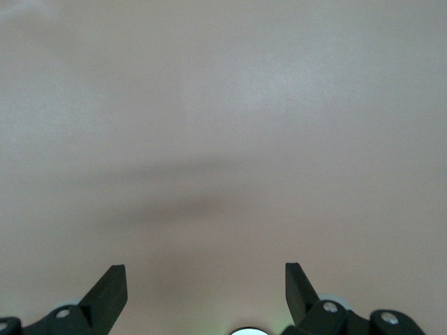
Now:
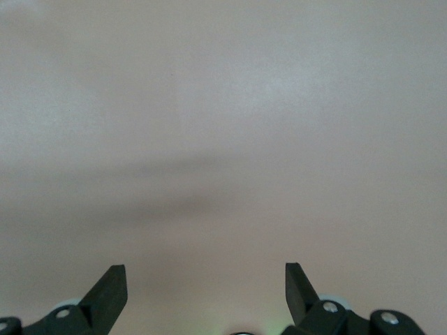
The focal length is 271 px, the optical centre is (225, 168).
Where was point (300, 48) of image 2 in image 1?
[304, 44]
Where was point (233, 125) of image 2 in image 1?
[238, 121]
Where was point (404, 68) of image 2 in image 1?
[408, 62]
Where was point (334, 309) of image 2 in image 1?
on the gripper
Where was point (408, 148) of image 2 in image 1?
[413, 142]
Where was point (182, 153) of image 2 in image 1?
[188, 150]
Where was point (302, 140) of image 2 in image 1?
[307, 135]
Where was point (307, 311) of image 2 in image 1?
on the gripper
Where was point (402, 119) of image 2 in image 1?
[407, 113]
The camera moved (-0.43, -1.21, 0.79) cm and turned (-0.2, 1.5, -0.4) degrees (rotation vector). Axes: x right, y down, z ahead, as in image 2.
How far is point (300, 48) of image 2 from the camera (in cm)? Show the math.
Same point in image 1: (304, 44)
Lens distortion: small
Corrected for the turn = (304, 44) rotated by (0.2, -1.5, 0.4) degrees = (297, 44)
Disparity in y = 44 - 48 = -4 px, too small to triangulate
Estimated depth ~ 58.2 cm
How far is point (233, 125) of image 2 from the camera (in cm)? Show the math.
Same point in image 1: (238, 121)
Lens distortion: small
Corrected for the turn = (238, 121) rotated by (0.2, -1.5, 0.4) degrees = (231, 120)
Disparity in y = 120 - 125 = -5 px, too small to triangulate
Estimated depth ~ 61.6 cm
